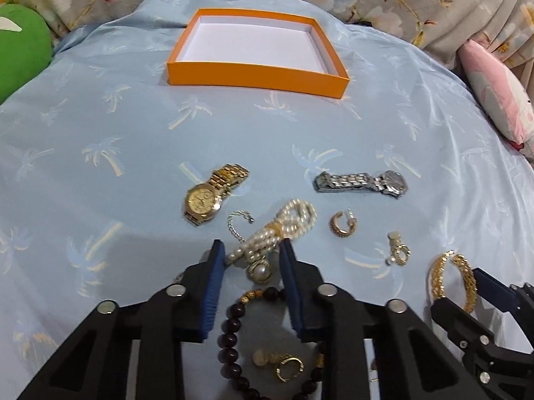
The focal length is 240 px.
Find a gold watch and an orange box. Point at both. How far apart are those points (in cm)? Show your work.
Gold watch: at (204, 199), depth ≈ 14.0 cm
Orange box: at (238, 48), depth ≈ 30.9 cm
Gap in the image plane ≈ 21.0 cm
Depth gap = 30.9 - 14.0 = 16.9 cm
Total distance = sqrt(gap in the image plane^2 + depth gap^2) = sqrt(21.0^2 + 16.9^2) = 27.0 cm
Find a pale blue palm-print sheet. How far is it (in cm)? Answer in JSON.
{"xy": [63, 193], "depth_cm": 13.7}
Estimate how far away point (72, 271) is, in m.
0.105
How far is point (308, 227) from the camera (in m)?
0.143
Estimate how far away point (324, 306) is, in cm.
7.1
